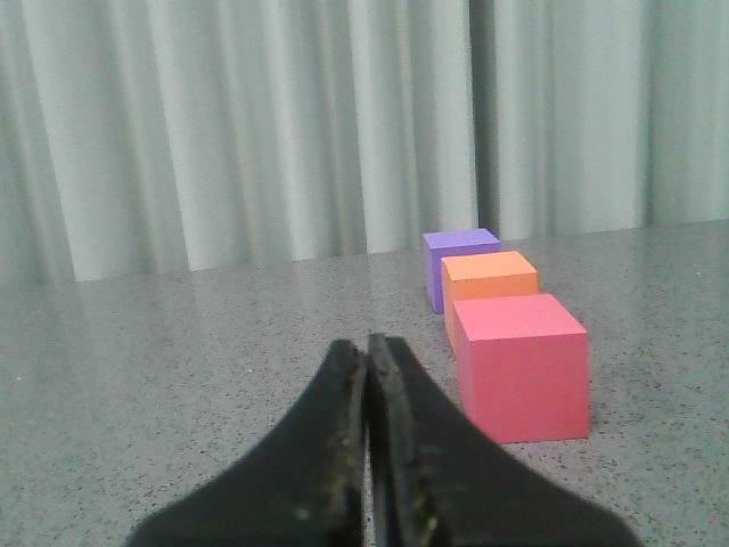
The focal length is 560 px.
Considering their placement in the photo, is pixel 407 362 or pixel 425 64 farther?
pixel 425 64

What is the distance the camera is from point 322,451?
2.93 inches

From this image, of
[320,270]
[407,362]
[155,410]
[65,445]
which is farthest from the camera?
[320,270]

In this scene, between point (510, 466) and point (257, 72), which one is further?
point (257, 72)

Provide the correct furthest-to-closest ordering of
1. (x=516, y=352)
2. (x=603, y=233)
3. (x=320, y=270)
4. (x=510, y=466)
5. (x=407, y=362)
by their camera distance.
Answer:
(x=603, y=233) > (x=320, y=270) > (x=516, y=352) > (x=407, y=362) > (x=510, y=466)

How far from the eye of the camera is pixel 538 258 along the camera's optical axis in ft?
2.06

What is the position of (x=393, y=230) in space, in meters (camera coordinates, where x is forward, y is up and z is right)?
(0.724, 0.023, 0.036)

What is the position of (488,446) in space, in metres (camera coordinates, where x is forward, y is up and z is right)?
(0.077, -0.027, 0.017)

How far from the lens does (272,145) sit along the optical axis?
0.71 metres

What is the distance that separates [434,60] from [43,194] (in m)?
0.52

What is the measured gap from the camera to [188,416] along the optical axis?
35.8 cm

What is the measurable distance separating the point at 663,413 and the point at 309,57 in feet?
1.80

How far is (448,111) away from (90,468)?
54.3 cm

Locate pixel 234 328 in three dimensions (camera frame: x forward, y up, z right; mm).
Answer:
(502, -72, -118)

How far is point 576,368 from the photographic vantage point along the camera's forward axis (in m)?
0.29

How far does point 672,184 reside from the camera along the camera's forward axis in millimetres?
743

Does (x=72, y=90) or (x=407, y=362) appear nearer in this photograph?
(x=407, y=362)

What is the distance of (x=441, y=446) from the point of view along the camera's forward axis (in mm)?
75

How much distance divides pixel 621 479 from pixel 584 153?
1.754ft

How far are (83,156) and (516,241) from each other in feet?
1.79

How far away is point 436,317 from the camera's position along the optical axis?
1.586 feet

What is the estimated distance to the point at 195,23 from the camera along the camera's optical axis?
674mm

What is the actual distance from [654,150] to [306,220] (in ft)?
1.52
